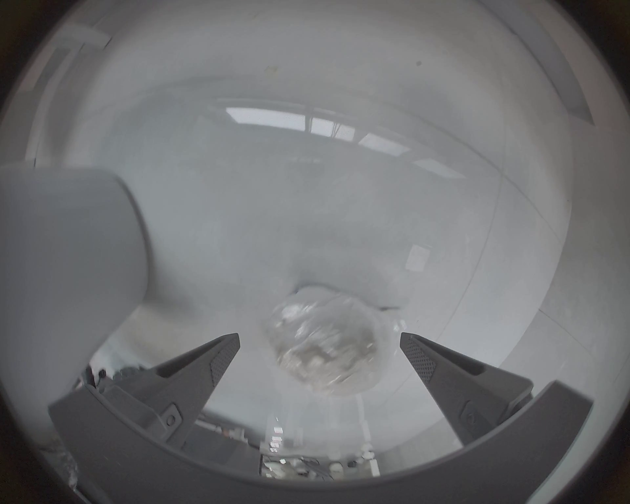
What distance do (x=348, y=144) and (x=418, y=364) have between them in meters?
0.15

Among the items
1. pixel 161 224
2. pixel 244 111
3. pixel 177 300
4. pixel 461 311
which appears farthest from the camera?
pixel 461 311

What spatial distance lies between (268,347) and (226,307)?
69 mm

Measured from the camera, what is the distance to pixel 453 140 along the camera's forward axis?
114 mm

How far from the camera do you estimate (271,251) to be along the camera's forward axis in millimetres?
143

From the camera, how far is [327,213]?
0.444 feet

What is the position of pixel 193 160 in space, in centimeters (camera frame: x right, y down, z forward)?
(-10.2, -7.7, 11.2)

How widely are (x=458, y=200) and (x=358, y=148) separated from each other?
0.379 ft

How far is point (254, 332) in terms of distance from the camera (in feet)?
0.56

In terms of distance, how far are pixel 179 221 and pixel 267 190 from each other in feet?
0.29

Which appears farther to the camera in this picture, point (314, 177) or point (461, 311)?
point (461, 311)

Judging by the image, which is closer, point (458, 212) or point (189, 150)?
point (189, 150)

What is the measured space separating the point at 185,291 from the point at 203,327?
0.159 feet

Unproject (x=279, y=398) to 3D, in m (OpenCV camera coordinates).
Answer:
(-0.060, 0.242, 0.225)

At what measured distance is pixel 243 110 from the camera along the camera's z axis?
4.02 inches

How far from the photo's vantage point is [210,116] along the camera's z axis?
10.1cm

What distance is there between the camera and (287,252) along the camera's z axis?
14.4cm

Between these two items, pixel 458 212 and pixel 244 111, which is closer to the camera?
pixel 244 111

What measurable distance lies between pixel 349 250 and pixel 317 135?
9.7 cm

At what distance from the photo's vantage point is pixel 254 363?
0.19 metres

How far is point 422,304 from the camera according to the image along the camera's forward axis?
0.568 ft

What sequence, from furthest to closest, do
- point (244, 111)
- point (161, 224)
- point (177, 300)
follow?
point (177, 300), point (161, 224), point (244, 111)

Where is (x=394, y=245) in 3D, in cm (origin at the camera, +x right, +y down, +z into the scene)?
(7.3, -0.6, 14.8)
